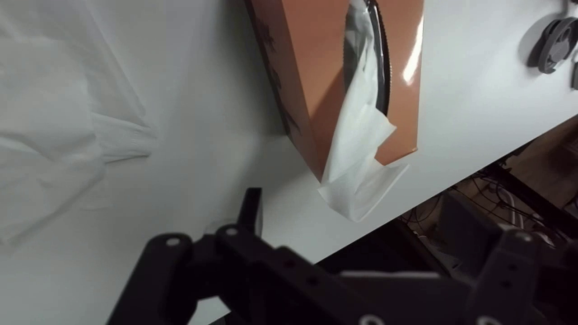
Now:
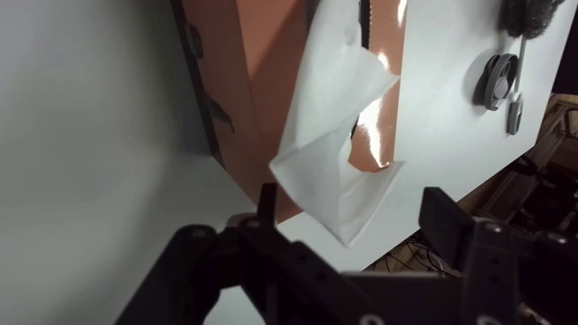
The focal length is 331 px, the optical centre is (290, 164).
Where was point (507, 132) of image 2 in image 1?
[572, 87]
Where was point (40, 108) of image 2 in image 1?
[184, 118]
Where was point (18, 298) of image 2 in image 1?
[176, 222]
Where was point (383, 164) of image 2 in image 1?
[405, 152]
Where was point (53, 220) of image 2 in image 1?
[193, 180]
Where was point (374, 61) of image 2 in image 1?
[380, 118]
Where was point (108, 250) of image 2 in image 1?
[222, 196]
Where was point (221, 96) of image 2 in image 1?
[293, 113]
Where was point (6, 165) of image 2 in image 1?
[168, 151]
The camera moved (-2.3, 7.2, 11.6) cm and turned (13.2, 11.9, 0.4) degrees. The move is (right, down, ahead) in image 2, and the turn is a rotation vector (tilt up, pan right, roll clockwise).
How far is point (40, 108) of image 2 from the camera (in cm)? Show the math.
In image 1: (184, 118)
Lens distortion: small
With the camera's turn undone = (184, 118) rotated by (-13.2, -11.9, -0.4) degrees = (102, 195)
Shift in y = 195 − 108 = 87 px
Pixels from centre = 195 − 164 = 31 px
Depth = (focal length × move down − pixels from centre × move ahead) ÷ shift = (331 × 7.2 − 31 × 11.6) ÷ 87 = (2383.2 − 359.6) ÷ 87 = 2023.6 ÷ 87 = 23.3 cm
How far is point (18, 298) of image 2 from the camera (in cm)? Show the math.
In image 1: (176, 222)
Lens distortion: small
With the camera's turn undone = (176, 222) rotated by (-13.2, -11.9, -0.4) degrees = (80, 318)
Shift in x = 80 − 18 = 62 px
Pixels from centre = 80 − 290 = -210 px
Depth = (focal length × move right − pixels from centre × move ahead) ÷ shift = (331 × (-2.3) − (-210) × 11.6) ÷ 62 = (-761.3 − (-2436)) ÷ 62 = 1674.7 ÷ 62 = 27.0 cm
